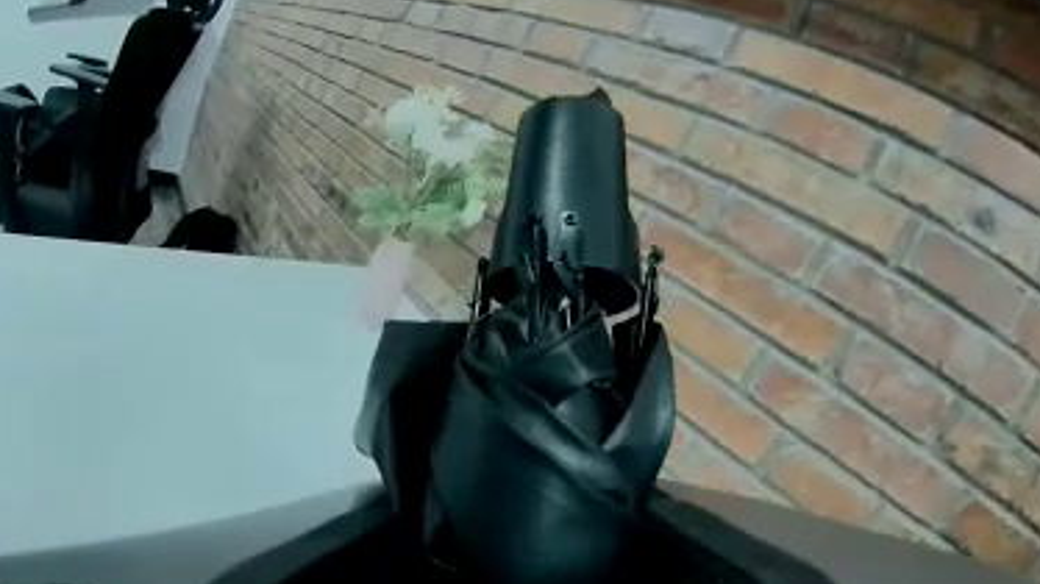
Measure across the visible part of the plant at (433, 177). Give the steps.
True span: about 17.4 cm
Edge pixels: (409, 240), (458, 113)
Apparent span = sqrt((458 - 409)^2 + (240 - 113)^2) = 136 px
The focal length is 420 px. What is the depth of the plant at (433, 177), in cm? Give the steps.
Distance from the camera = focal length * true span / apparent span = 420 * 17.4 / 136 = 53.7 cm
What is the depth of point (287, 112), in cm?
109.1
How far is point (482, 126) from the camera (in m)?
0.59
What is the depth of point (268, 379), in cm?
37.6
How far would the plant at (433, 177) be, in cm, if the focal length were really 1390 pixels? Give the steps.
Distance from the camera = focal length * true span / apparent span = 1390 * 17.4 / 136 = 177.8 cm
